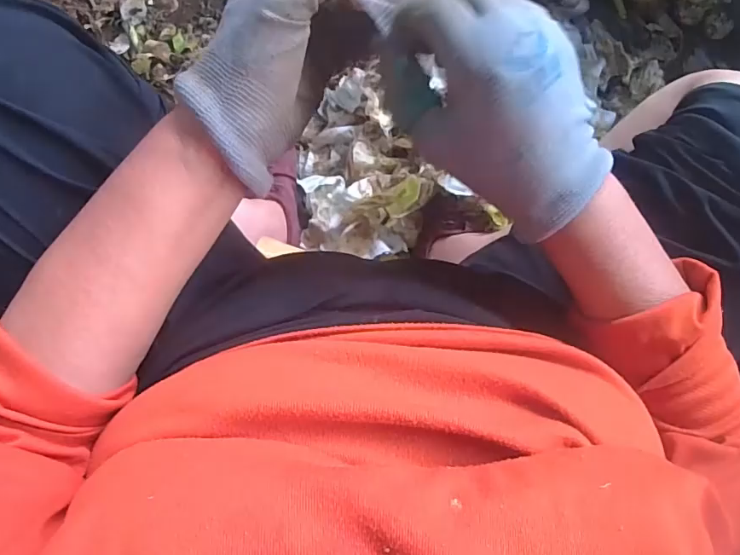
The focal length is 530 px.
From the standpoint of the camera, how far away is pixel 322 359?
0.223 m

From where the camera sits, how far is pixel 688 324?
0.240 meters

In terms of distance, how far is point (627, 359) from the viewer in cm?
25.3

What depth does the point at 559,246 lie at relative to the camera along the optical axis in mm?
256

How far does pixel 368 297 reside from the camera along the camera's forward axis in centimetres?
26.1

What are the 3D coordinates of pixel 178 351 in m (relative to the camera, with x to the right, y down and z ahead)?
(-0.100, 0.040, 0.264)

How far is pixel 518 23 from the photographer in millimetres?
209

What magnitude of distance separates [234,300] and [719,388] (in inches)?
11.36

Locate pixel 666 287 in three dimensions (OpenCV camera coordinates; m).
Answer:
(0.163, 0.007, 0.257)

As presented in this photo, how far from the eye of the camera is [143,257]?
22.9 centimetres

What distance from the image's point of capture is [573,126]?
233 millimetres

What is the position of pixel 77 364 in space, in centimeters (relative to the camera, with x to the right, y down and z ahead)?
(-14.0, 4.4, 22.5)

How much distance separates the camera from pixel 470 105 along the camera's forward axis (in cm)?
21.9

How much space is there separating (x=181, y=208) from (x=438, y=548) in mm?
182
